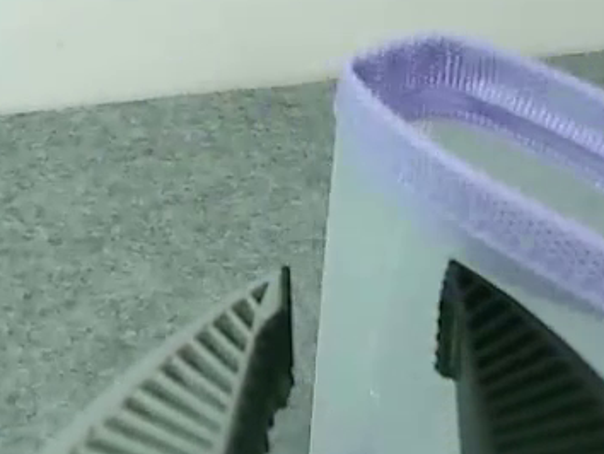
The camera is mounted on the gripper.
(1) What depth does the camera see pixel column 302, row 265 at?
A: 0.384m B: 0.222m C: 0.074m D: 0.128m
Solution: A
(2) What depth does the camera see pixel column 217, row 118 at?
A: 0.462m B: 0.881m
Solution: A
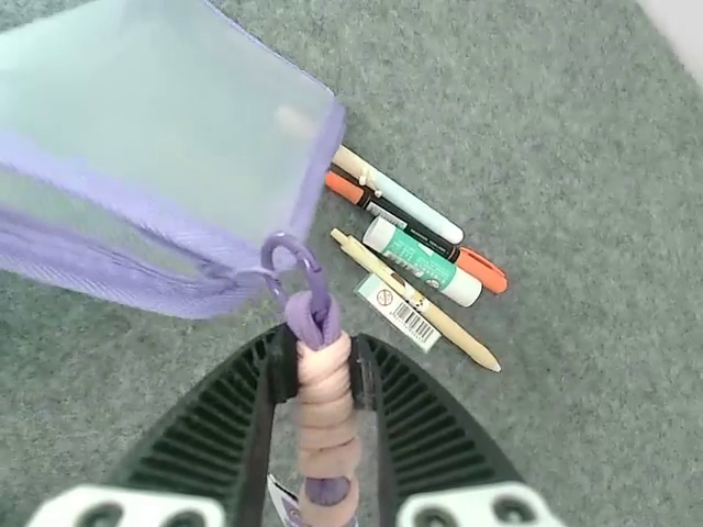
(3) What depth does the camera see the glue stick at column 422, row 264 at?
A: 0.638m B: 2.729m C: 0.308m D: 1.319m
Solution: C
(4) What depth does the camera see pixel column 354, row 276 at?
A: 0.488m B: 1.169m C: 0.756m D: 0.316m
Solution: D
